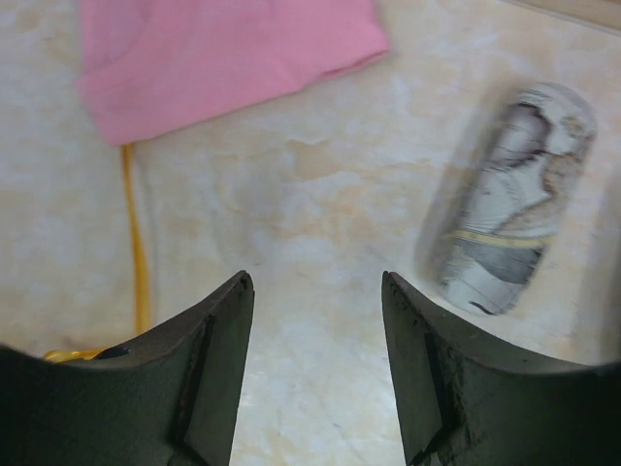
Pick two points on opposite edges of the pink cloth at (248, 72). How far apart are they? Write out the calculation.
Real span: about 16.6 cm
Edge pixels: (83, 72), (346, 72)
Span in the image = 346 - 83 = 263 px
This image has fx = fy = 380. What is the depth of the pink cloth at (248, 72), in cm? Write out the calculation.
Depth = focal length * real span / span in the image = 380 * 16.6 / 263 = 24.0 cm
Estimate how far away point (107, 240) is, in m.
0.258
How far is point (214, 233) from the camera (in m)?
0.262
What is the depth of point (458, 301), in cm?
24.1
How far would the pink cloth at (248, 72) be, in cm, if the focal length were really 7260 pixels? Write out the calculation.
Depth = focal length * real span / span in the image = 7260 * 16.6 / 263 = 458.2 cm
